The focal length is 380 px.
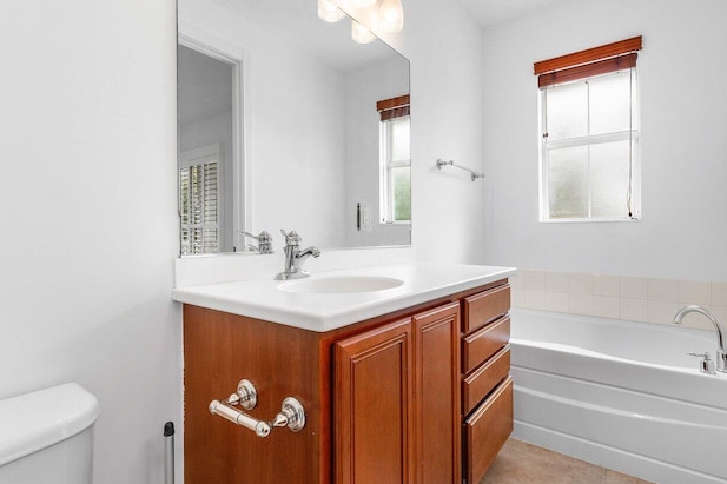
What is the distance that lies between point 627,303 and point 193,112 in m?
2.72

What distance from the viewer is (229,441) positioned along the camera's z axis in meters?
0.96

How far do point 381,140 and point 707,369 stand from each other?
1741mm

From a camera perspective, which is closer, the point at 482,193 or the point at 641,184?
the point at 641,184

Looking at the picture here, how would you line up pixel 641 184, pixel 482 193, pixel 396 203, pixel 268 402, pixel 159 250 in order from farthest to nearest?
pixel 482 193, pixel 641 184, pixel 396 203, pixel 159 250, pixel 268 402

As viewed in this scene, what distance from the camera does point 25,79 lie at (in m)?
0.81

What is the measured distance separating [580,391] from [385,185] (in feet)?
4.54

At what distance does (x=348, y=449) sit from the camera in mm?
801

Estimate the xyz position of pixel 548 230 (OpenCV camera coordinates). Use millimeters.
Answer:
(1352, -86, 2809)

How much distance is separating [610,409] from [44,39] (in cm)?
241

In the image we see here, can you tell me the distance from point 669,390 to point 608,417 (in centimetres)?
29

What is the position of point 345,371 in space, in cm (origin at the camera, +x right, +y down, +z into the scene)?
(-4, 27, 79)

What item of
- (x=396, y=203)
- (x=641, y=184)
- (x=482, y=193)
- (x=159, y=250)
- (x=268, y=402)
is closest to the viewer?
(x=268, y=402)

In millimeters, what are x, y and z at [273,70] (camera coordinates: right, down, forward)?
(-325, -624, 1398)

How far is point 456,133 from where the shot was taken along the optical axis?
2.64 meters

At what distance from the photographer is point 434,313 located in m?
1.13

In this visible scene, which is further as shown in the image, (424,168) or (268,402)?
(424,168)

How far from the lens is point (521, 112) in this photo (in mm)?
2907

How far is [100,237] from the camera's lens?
36.4 inches

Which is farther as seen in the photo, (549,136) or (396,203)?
(549,136)

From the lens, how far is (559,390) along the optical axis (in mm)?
1920

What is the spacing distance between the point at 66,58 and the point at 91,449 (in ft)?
2.77

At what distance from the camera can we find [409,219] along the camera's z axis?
2094mm
